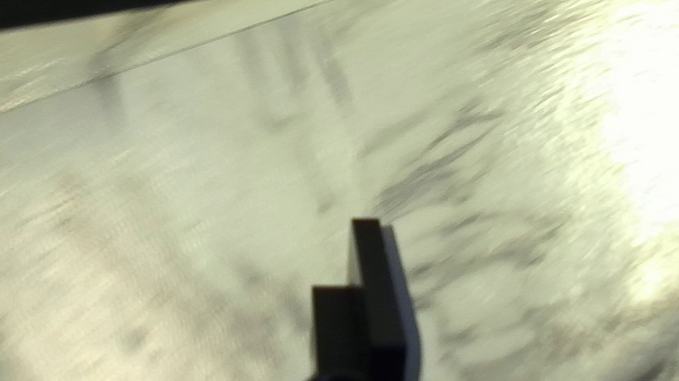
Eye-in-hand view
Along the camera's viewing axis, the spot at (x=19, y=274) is 45.9 cm out.
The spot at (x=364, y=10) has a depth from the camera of 45.3 cm.
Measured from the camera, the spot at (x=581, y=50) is 46.9 cm away.
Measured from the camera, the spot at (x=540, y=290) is 49.3 cm away.
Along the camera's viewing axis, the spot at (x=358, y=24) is 45.4 cm out.
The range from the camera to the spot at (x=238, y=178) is 46.3 cm.
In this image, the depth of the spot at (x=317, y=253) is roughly 47.5 cm.
